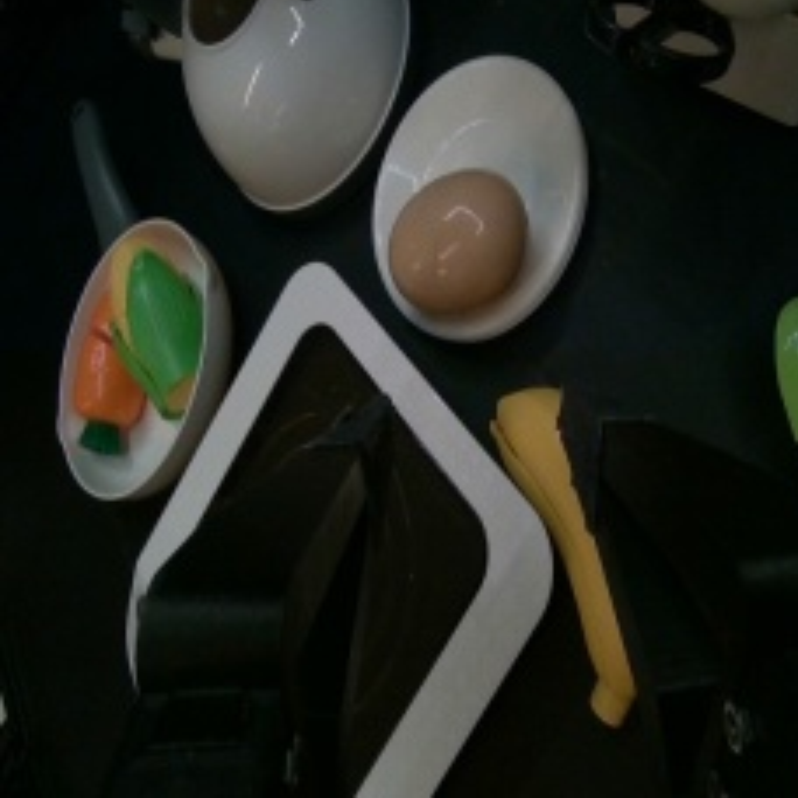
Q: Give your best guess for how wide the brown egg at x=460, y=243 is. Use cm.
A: About 5.3 centimeters, judging by the image.
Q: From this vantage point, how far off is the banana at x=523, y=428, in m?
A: About 0.199 meters.
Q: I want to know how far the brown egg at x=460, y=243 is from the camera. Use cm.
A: 20.9 centimeters or so.
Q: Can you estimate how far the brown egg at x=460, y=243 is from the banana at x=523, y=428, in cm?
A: Around 5.7 centimeters, point to point.
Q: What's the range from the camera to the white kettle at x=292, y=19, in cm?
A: Maybe 23.7 centimeters.
